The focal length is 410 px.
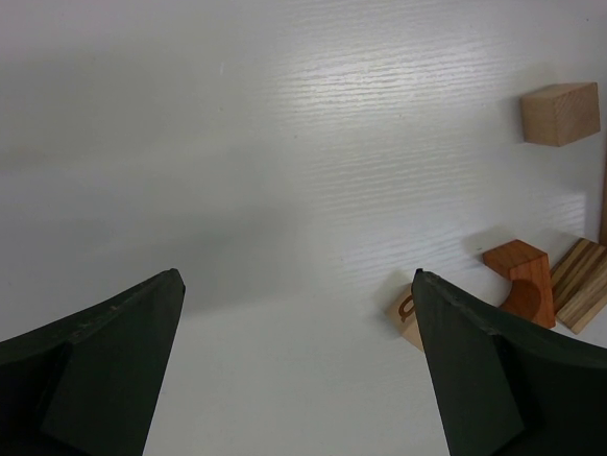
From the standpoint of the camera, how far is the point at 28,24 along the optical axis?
0.199 meters

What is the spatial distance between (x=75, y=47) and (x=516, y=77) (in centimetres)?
25.1

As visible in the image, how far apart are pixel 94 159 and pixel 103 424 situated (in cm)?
16.6

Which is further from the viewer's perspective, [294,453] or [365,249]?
[294,453]

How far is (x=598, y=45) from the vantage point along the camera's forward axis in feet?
0.832

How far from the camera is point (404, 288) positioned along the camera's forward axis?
0.922 ft

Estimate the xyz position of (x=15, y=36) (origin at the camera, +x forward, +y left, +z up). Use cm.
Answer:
(19.9, 13.9, 9.3)

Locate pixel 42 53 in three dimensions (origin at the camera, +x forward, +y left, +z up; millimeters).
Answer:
(203, 129, 86)

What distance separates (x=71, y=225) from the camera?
0.230 metres

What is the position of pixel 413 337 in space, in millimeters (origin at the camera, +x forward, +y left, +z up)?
(261, -71, -71)

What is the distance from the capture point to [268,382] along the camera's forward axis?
0.284 meters

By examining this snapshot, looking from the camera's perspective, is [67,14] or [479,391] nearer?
[479,391]

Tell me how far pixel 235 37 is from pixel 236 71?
0.056 ft

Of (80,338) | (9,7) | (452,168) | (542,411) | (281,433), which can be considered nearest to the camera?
(542,411)

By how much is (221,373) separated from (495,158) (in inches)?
9.12

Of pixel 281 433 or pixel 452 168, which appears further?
pixel 281 433

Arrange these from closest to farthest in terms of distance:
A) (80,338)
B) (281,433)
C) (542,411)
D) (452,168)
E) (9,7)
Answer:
(542,411) → (80,338) → (9,7) → (452,168) → (281,433)

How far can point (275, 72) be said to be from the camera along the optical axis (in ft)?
0.738

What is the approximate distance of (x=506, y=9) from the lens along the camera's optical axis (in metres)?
0.237

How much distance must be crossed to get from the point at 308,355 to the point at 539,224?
0.619 ft

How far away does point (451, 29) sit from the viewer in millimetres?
235

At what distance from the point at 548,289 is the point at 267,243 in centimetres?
19.0

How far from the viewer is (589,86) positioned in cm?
23.0
